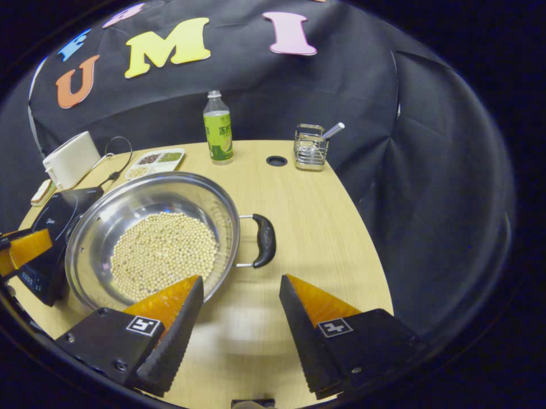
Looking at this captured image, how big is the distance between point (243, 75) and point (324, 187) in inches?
20.41

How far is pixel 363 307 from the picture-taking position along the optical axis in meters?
0.194

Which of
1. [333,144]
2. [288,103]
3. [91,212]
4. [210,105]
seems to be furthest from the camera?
[333,144]

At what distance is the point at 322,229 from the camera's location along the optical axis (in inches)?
11.94

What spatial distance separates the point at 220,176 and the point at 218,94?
0.224 meters

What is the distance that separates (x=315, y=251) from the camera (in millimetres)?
268

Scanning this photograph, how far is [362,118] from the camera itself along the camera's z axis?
1.949 feet

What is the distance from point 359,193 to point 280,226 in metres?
0.718

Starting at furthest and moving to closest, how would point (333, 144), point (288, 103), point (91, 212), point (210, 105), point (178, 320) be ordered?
1. point (333, 144)
2. point (288, 103)
3. point (210, 105)
4. point (91, 212)
5. point (178, 320)

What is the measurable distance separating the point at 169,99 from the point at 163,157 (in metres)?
0.303

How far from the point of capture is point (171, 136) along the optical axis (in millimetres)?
601

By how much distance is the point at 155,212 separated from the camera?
274mm

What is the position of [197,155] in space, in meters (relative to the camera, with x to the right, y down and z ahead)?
(-0.216, -0.167, 0.486)

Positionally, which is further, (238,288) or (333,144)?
(333,144)

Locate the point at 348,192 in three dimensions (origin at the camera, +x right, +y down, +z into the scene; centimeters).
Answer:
(38.1, -6.6, 85.7)

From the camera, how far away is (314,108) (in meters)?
0.587

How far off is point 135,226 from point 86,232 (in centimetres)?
9.7

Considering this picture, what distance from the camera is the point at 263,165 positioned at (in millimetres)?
452

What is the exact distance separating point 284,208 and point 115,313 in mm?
308

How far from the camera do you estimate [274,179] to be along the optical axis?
406 millimetres

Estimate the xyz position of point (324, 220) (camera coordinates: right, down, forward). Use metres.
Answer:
(0.093, 0.032, 0.318)

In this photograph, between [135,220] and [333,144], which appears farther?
[333,144]

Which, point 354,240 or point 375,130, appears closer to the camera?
point 354,240
